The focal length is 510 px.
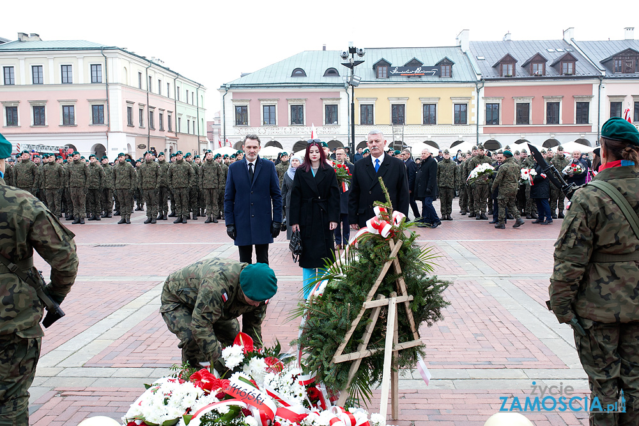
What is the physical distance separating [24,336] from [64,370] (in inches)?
77.8

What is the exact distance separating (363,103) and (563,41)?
66.6ft

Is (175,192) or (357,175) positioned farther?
(175,192)

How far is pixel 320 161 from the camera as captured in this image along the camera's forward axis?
245 inches

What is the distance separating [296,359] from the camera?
3.36 m

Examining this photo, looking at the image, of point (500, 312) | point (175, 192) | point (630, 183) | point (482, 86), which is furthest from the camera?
point (482, 86)

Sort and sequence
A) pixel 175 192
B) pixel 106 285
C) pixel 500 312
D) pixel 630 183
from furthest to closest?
pixel 175 192, pixel 106 285, pixel 500 312, pixel 630 183

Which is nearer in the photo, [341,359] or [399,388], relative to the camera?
[341,359]

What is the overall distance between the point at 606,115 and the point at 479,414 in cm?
4769

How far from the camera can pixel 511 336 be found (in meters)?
5.13

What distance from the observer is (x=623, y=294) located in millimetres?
2783

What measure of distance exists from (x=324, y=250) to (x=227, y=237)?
6.90m

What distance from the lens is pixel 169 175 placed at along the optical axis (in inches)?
642

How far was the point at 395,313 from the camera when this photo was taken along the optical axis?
324 centimetres

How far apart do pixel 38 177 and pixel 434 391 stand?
16877 mm

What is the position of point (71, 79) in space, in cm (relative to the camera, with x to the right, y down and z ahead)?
(-2303, -1242, 4722)

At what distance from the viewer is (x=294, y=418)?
2.92 m

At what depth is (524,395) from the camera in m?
3.79

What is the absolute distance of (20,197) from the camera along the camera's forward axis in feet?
9.11

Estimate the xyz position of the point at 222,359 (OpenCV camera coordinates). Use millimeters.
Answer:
(-656, 995, 3438)

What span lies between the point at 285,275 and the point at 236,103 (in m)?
39.0

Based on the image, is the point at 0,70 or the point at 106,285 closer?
the point at 106,285

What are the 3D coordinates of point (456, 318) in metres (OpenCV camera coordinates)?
(1.57, 1.21, 5.82)
